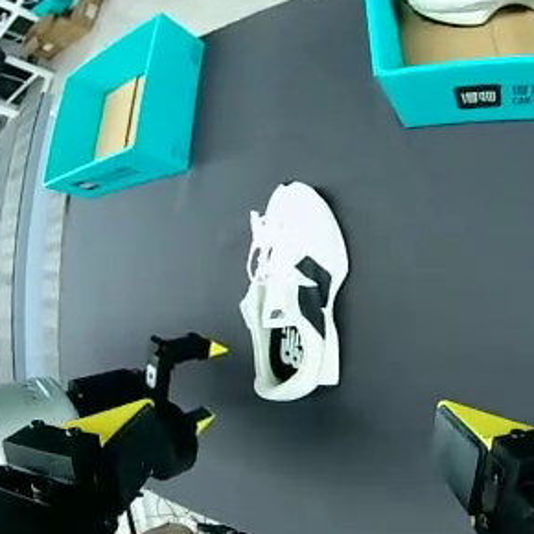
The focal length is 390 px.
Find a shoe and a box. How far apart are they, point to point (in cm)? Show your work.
Shoe: at (299, 266), depth ≈ 48.9 cm
Box: at (54, 34), depth ≈ 261.3 cm
Gap in the image plane ≈ 316.7 cm
Depth gap = 261.3 − 48.9 = 212.4 cm
Distance = √(gap in the image plane² + depth gap²) = √(316.7² + 212.4²) = 381.3 cm
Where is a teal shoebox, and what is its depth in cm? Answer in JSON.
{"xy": [161, 54], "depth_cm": 60.2}
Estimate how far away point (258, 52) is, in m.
0.64
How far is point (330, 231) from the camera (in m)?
0.51
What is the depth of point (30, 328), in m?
1.17
